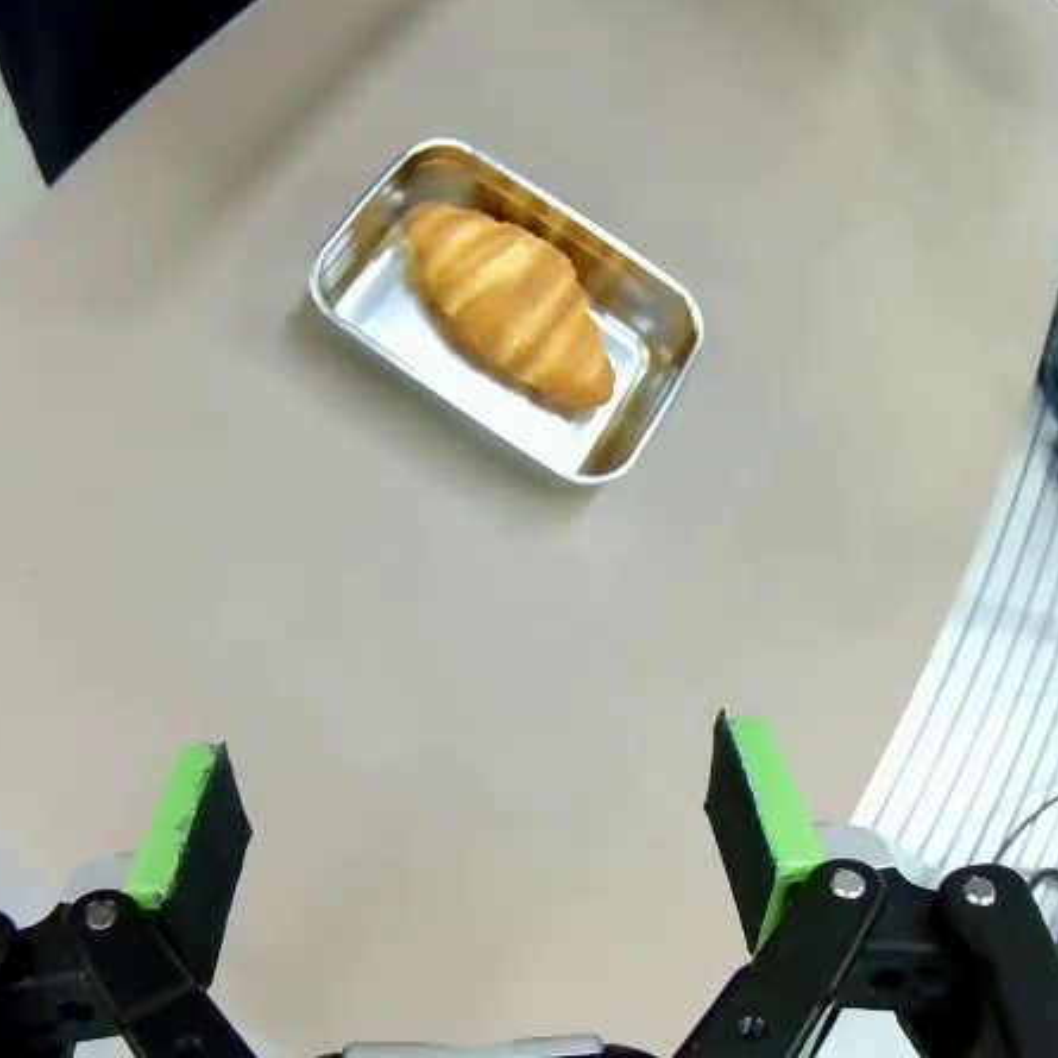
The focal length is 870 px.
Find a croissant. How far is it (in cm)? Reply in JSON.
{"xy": [507, 298], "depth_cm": 43.6}
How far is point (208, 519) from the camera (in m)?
0.43
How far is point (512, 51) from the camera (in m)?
0.52
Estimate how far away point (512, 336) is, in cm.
43.9
